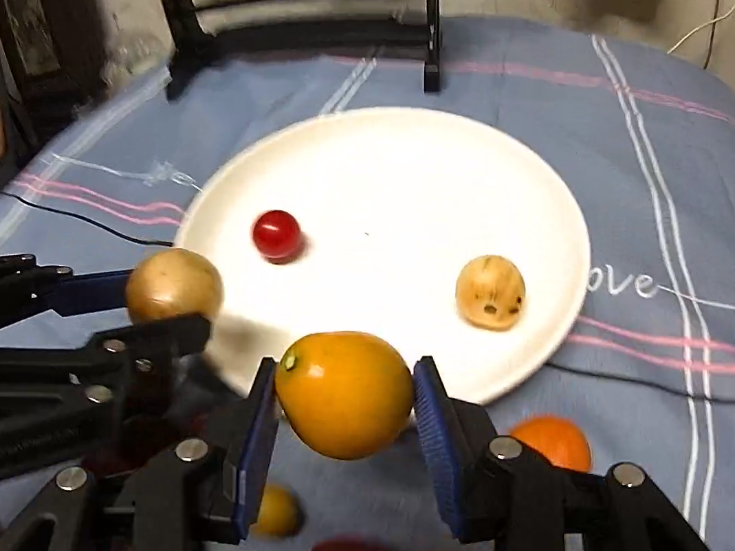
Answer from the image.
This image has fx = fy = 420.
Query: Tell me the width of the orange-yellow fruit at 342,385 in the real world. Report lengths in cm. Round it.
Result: 3cm
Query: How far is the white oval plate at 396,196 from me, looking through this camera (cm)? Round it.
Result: 30cm
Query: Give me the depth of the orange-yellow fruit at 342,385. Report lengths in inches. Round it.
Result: 4in
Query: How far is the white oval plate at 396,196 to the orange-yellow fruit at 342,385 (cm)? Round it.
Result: 22cm
